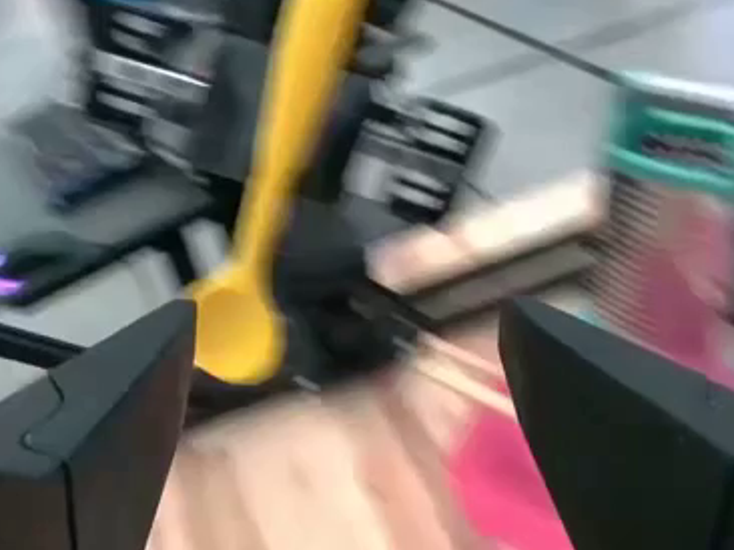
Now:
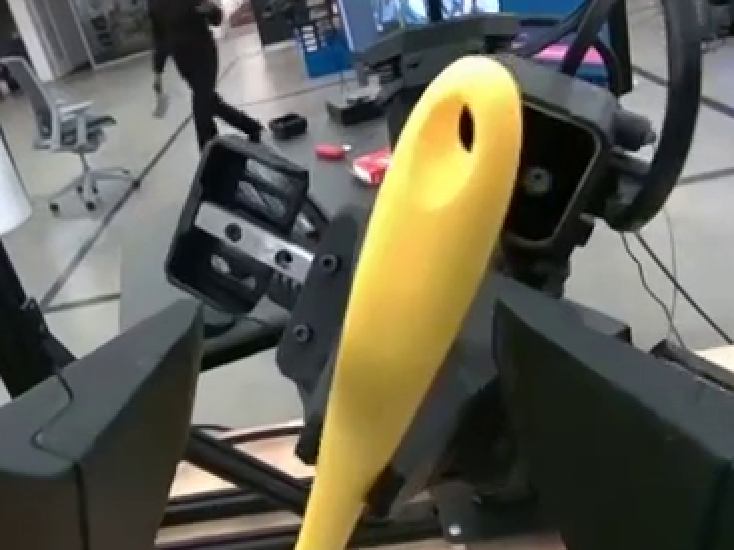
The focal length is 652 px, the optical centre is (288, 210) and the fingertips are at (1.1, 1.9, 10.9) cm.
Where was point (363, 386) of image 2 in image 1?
[289, 159]
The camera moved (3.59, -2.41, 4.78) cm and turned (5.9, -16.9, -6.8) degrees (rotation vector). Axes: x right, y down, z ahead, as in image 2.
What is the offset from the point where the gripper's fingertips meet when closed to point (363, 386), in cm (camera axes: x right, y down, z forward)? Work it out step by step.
In image 1: (289, 159)
Lens distortion: small
With the camera's turn undone = (289, 159) rotated by (-5.9, 16.9, 6.8) degrees = (489, 238)
Shift in y = 238 - 386 = -148 px
Pixels from centre = 238 - 210 = 28 px
Depth = (focal length * move down - pixels from centre * move ahead) / shift = (652 * (-2.41) - 28 * 4.78) / (-148) = (-1571.32 - 133.84) / (-148) = -1705.16 / (-148) = 11.5 cm
Right of the camera = (x - centre x) * depth / focal length = (363 - 288) * 11.5 / 652 = 1.3 cm
Down from the camera = (y - centre y) * depth / focal length = (386 - 210) * 11.5 / 652 = 3.1 cm
From the fingertips = (right, down, depth) - fingertips = (1.3, 3.1, 11.5) - (1.1, 1.9, 10.9) = (0.2, 1.2, 0.6) cm
Between the fingers? maybe
